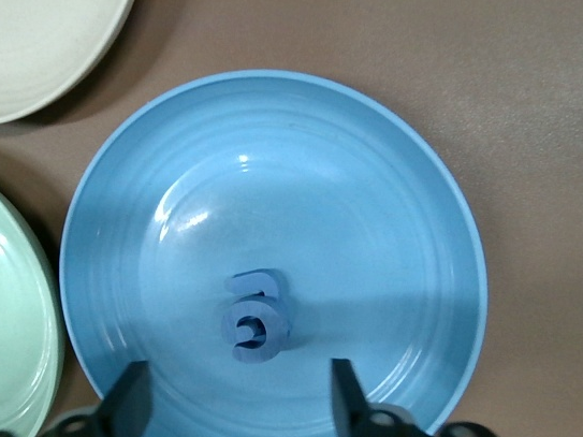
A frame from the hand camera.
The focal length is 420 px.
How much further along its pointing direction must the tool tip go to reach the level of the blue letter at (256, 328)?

3.5cm more.

